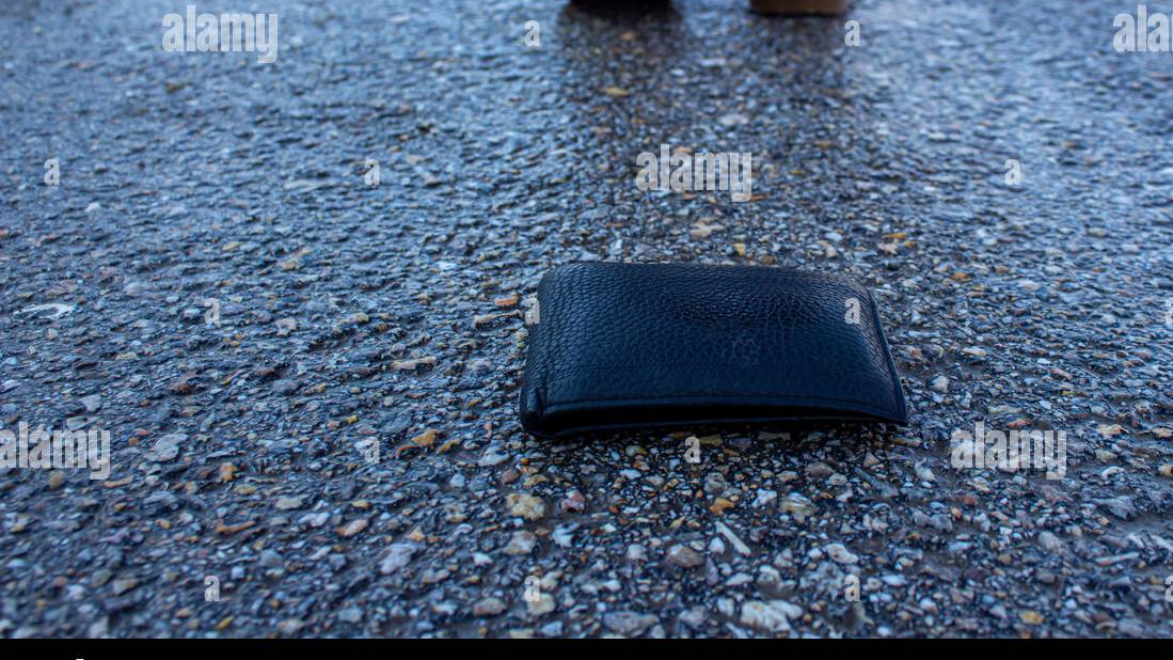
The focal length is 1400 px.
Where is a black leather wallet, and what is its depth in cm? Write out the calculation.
Position in the image: (703, 349)
Edge pixels: (528, 346), (889, 351)
Size in pixels = sqrt((889 - 528)^2 + (351 - 346)^2) = 361 px
True size: about 13.0 cm
Depth = focal length * true size / size in pixels = 1400 * 13.0 / 361 = 50.4 cm
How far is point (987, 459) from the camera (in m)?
0.487
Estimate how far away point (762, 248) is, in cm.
59.4
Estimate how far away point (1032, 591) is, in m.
0.444
